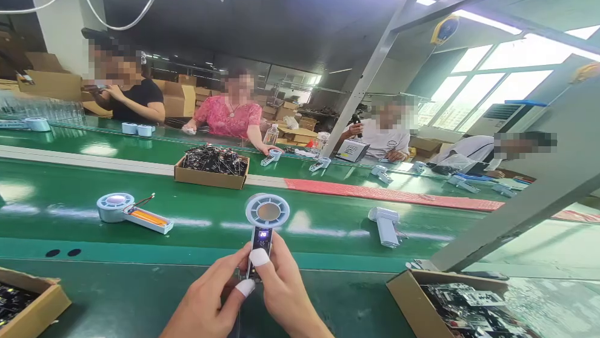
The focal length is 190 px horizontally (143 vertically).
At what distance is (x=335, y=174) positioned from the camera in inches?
51.70

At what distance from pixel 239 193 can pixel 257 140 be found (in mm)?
523

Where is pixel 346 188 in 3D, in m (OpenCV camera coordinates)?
(0.171, 0.101, 0.803)

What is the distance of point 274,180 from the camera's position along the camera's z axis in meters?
0.714

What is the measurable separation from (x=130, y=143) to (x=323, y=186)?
0.932 metres

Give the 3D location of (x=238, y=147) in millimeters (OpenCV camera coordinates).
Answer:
(-326, -149, 971)

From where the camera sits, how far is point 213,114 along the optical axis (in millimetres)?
1062

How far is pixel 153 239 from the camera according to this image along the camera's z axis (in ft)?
1.041

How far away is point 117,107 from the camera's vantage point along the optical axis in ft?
3.415

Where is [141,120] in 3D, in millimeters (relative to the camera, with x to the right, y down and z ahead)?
(-1135, -463, 1154)

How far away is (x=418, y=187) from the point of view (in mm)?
4563

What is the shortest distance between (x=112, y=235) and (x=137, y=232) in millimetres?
42

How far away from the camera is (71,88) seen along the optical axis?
1.032 metres

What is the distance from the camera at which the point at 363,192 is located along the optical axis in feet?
2.692

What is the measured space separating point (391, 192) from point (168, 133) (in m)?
1.354

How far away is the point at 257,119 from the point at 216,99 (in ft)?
1.070

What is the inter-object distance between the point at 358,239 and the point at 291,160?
4.030 feet

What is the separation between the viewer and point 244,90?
3.320 feet
